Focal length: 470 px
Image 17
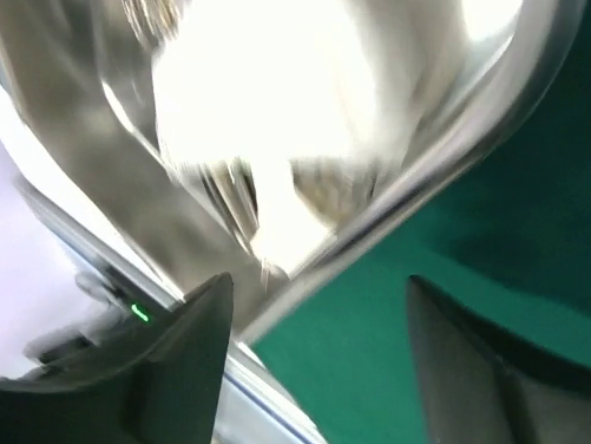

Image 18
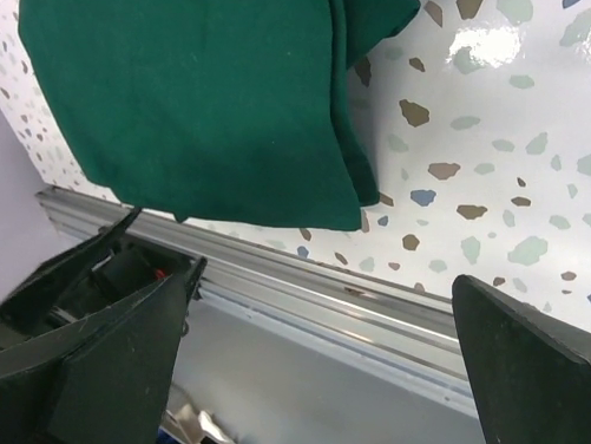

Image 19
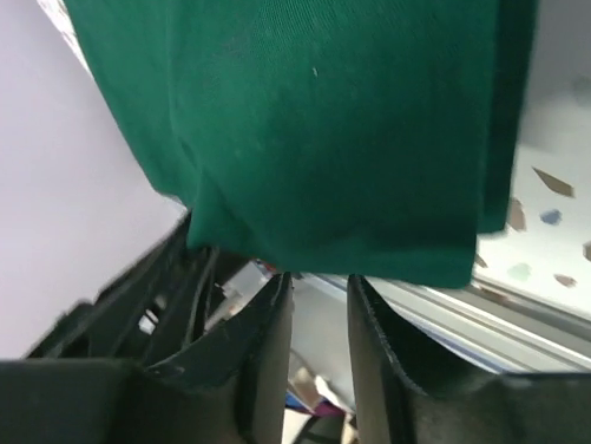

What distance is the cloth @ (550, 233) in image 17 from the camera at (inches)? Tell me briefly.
It's 4.7 in away.

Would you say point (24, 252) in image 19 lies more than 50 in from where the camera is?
No

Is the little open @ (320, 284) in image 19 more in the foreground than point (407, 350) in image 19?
No

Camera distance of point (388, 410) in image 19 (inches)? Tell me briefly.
Depth: 2.4 in.

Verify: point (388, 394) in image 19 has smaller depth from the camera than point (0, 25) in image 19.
Yes

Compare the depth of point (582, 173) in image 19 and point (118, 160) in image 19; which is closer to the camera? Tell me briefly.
Point (582, 173) in image 19 is closer to the camera.

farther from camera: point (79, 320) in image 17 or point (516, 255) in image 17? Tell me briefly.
Point (79, 320) in image 17 lies farther out.

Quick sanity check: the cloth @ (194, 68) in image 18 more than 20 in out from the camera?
No

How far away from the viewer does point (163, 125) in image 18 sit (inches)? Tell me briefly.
Somewhere near 12.3 in.

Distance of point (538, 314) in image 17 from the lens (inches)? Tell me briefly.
Maybe 5.5 in.

